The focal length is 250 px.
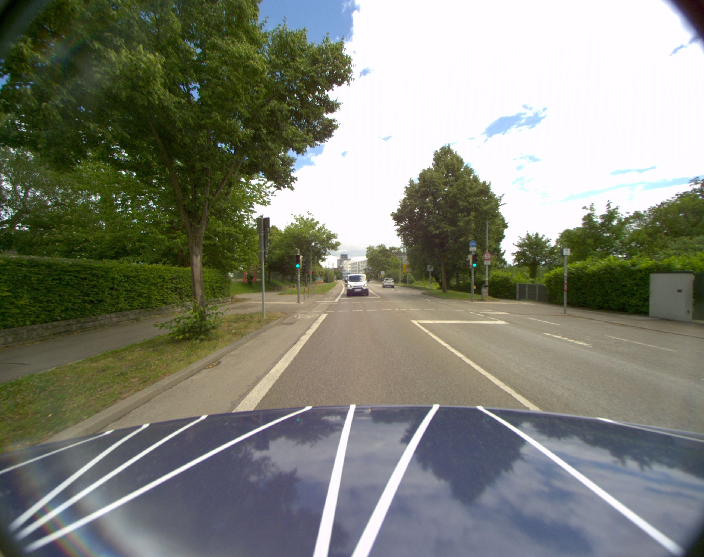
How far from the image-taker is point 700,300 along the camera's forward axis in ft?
28.2

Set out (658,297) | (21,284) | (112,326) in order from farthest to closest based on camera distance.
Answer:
(658,297), (112,326), (21,284)

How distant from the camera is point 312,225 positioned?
35.2m

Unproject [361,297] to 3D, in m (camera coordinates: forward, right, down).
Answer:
(20.57, 0.71, 1.37)

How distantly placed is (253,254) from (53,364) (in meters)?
12.0

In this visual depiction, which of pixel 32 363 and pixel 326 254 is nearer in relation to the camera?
pixel 32 363

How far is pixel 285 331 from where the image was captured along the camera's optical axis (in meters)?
8.24

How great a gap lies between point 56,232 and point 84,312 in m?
12.3

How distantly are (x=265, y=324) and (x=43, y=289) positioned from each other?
543 cm

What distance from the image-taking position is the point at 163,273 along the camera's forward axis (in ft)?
33.0

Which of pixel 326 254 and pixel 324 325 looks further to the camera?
pixel 326 254

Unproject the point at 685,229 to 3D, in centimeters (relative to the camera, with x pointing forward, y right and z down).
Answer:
(3492, 4685, -729)

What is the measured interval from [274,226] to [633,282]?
41154mm

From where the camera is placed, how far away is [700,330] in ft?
26.7

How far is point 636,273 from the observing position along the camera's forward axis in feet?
33.5

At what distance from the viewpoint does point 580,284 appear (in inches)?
547

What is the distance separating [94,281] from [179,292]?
3.46 m

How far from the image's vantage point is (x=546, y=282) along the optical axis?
18.9 metres

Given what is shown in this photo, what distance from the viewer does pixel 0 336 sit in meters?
5.35

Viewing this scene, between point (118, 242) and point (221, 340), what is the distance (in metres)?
12.6

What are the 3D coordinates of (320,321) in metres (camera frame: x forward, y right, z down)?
(10.00, -1.35, 1.63)

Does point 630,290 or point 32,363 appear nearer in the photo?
point 32,363

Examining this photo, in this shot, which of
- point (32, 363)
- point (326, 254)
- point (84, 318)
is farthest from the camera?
point (326, 254)
